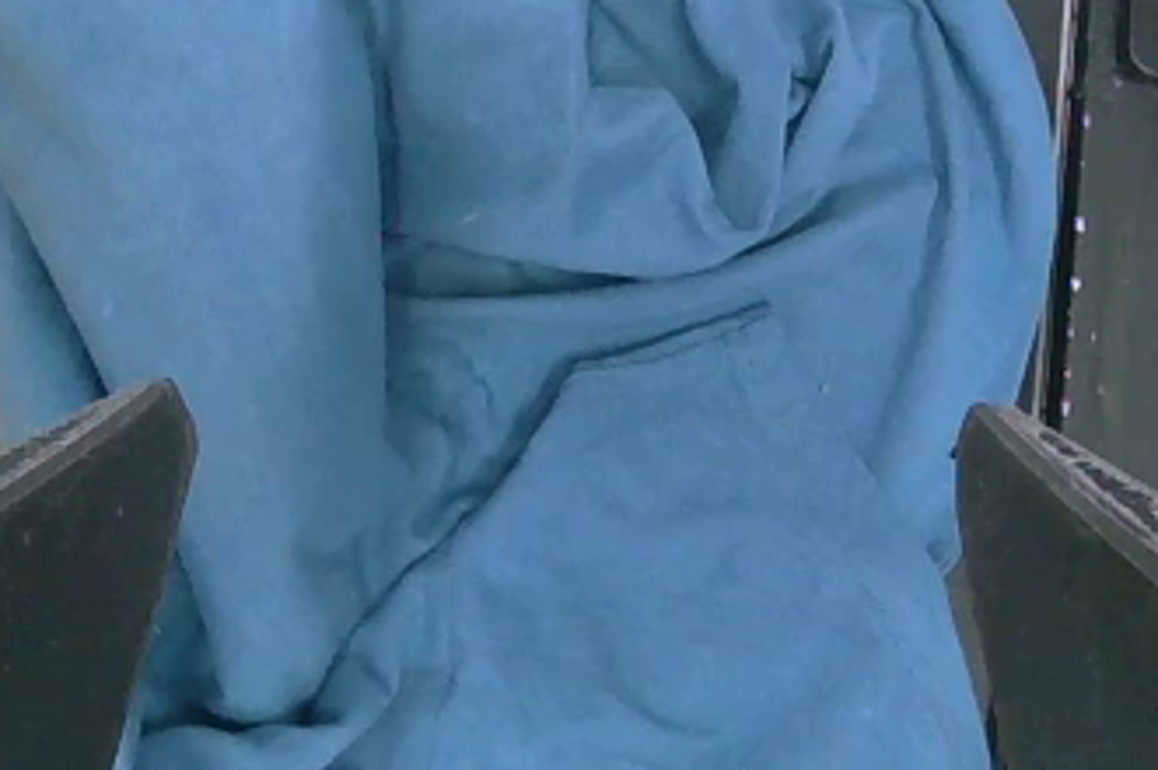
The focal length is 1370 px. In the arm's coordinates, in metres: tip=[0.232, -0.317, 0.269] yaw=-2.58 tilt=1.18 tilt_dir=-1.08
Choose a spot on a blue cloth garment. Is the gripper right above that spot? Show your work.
Blue cloth garment: pixel (551, 155)
Going straight down, the gripper lands at: (456, 575)
Offset right in the picture ≈ 0.017 m
Offset up in the picture ≈ 0.104 m
Picture right, in the arm's axes = (cos(yaw), sin(yaw)) = (cos(-2.58), sin(-2.58)) = (-0.846, -0.533)
Picture up, in the arm's axes = (-sin(yaw), cos(yaw)) = (0.533, -0.846)
Move = offset right × picture right + offset up × picture up = 0.017 × (-0.846, -0.533) + 0.104 × (0.533, -0.846) = (0.041, -0.097) m
Goal = tip + move = (0.232, -0.317) + (0.041, -0.097) = (0.273, -0.414) m
Length of the move = √(0.041² + (-0.097)²) = 0.105 m
Lined up (within 0.02 m)? 0.105 ≥ 0.02, so no
